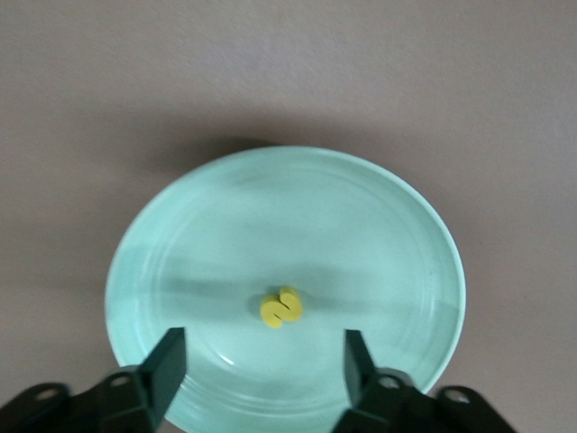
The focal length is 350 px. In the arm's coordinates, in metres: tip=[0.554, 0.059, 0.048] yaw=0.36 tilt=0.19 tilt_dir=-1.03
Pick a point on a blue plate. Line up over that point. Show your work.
Blue plate: at (313, 220)
Where the gripper would land: (269, 294)
Offset right in the image: about 0.027 m
Offset up in the image: about 0.045 m
Image right, in the arm's axes = (cos(yaw), sin(yaw)) = (cos(0.36), sin(0.36)) = (0.936, 0.352)
Image up, in the arm's axes = (-sin(yaw), cos(yaw)) = (-0.352, 0.936)
Move = offset right * image right + offset up * image up = 0.027 * (0.936, 0.352) + 0.045 * (-0.352, 0.936) = (0.009, 0.052) m
Goal = tip + move = (0.554, 0.059) + (0.009, 0.052) = (0.563, 0.111) m
Distance to move = sqrt(0.009^2 + 0.052^2) = 0.053 m
Lined up before the move (within 0.02 m)? 0.053 >= 0.02, so no
